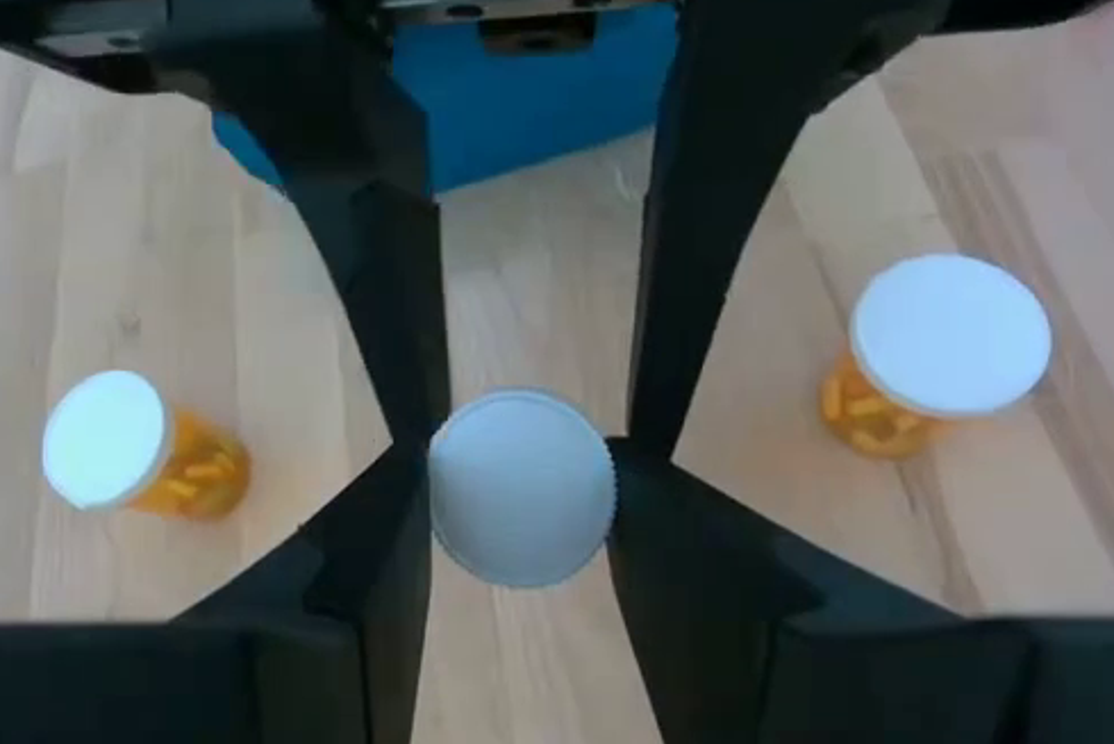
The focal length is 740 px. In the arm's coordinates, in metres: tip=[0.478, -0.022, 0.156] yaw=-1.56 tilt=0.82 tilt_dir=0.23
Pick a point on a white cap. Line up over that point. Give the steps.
White cap: pixel (951, 324)
Where the gripper would land: (522, 475)
Offset right in the image ≈ 0.103 m
Offset up in the image ≈ 0.058 m
Image right, in the arm's axes = (cos(yaw), sin(yaw)) = (cos(-1.56), sin(-1.56)) = (0.011, -1.000)
Image up, in the arm's axes = (-sin(yaw), cos(yaw)) = (1.000, 0.011)
Move = offset right × image right + offset up × image up = 0.103 × (0.011, -1.000) + 0.058 × (1.000, 0.011) = (0.059, -0.102) m
New position = tip + move = (0.478, -0.022) + (0.059, -0.102) = (0.537, -0.124) m
Length of the move = √(0.059² + (-0.102)²) = 0.118 m
Lined up to begin with (within 0.02 m)? 0.118 ≥ 0.02, so no
